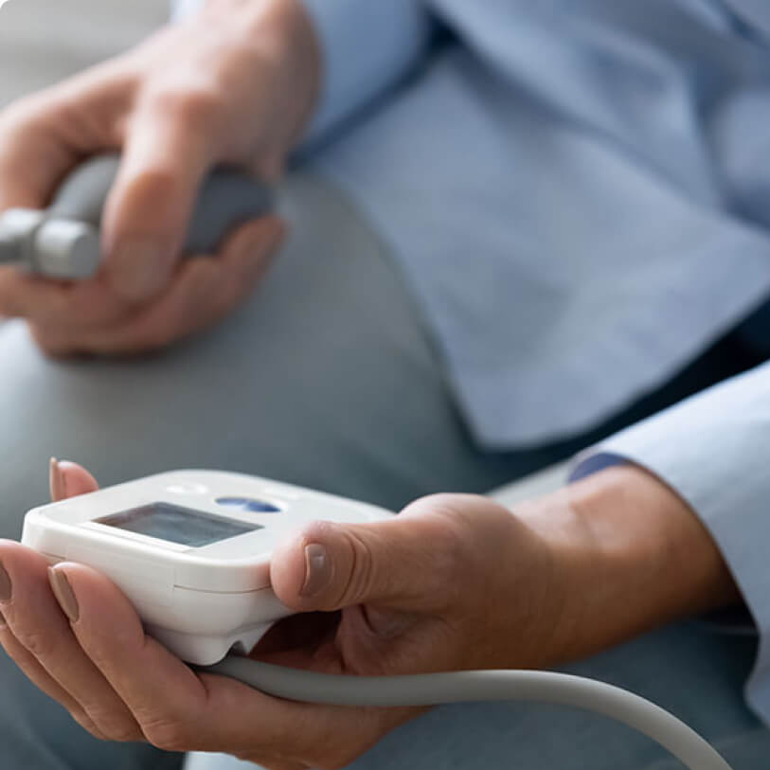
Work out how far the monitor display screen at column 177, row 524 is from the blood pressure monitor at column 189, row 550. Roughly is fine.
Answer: about 3 centimeters
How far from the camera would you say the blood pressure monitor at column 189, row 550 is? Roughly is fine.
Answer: about 53 centimeters
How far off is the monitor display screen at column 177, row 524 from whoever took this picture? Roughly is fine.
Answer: about 56 centimeters
